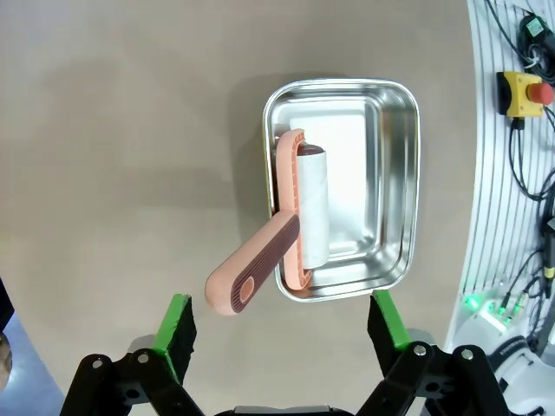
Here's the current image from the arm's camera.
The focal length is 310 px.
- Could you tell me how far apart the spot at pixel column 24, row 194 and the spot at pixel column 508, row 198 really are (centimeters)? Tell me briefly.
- About 76.9 cm, straight-line.
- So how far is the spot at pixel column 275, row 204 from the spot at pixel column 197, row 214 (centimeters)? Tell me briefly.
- About 8.8 cm.
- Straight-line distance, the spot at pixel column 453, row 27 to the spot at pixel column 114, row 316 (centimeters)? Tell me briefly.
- Somewhere around 49.9 cm.
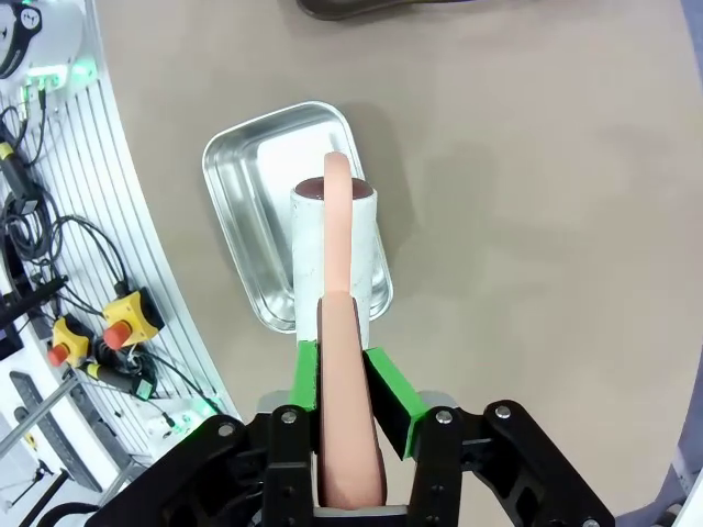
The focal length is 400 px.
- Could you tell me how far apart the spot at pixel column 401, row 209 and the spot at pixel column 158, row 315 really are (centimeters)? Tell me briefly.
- About 48.1 cm, straight-line.
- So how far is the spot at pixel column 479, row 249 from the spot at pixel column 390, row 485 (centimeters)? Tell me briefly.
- About 34.6 cm.
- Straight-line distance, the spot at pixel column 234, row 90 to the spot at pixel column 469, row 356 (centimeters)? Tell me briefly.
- Somewhere around 35.2 cm.
